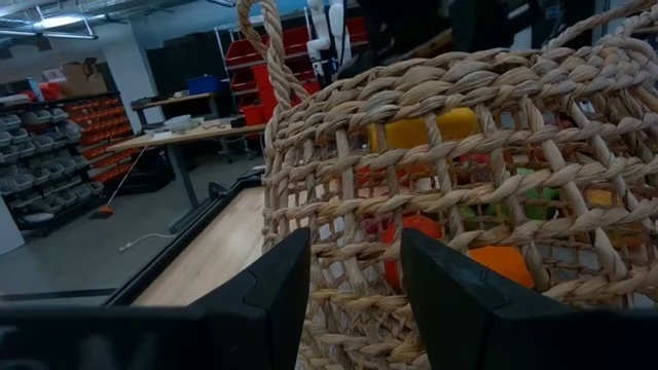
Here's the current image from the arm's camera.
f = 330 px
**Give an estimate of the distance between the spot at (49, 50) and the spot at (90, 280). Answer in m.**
3.61

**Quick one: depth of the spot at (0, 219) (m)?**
2.93

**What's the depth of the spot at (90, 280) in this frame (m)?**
2.25

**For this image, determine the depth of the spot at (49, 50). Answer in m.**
4.18

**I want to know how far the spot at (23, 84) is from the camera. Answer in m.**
3.77

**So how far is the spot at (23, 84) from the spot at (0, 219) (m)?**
1.78

